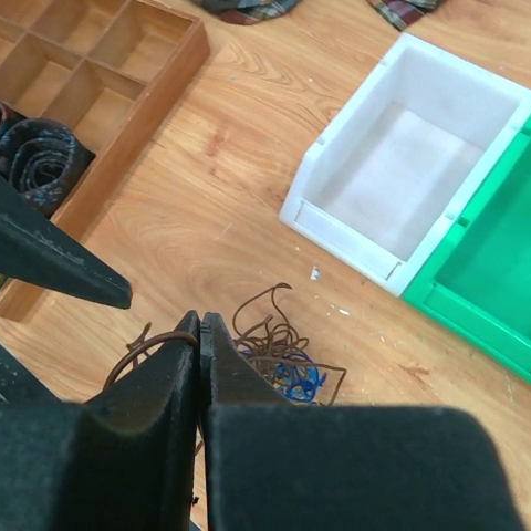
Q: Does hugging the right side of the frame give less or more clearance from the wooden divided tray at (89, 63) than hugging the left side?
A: more
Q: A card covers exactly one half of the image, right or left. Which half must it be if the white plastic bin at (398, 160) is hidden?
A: right
